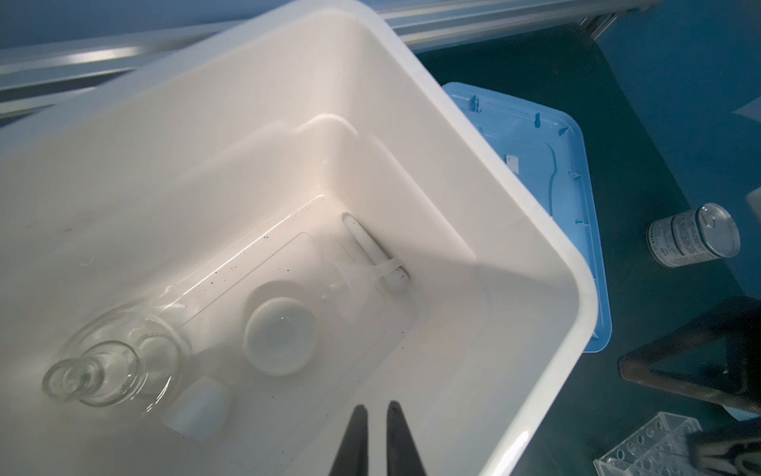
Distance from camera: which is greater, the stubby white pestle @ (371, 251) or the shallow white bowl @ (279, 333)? The farther one is the stubby white pestle.
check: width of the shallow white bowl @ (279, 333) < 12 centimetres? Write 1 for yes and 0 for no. 1
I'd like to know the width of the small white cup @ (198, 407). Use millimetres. Just about 43 millimetres.
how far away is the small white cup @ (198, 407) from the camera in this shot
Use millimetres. Estimated at 215 millimetres.
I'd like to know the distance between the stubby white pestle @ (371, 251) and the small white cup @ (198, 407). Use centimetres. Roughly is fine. Around 20 centimetres.
